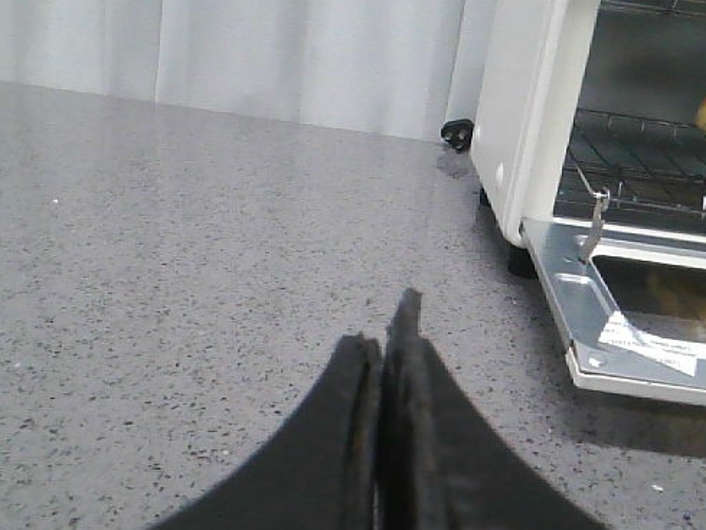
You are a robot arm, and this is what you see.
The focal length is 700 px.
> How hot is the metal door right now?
I can't tell its temperature from a photo.
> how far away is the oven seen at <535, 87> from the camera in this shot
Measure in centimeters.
37.9 cm, roughly.
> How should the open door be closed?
Lift it gently by its outer edge.
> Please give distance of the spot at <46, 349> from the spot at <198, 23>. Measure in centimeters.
~52.4 cm
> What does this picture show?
A speckled grey countertop with an open white toaster oven on the right, a pale wall behind, and dark gripper fingers at the bottom.
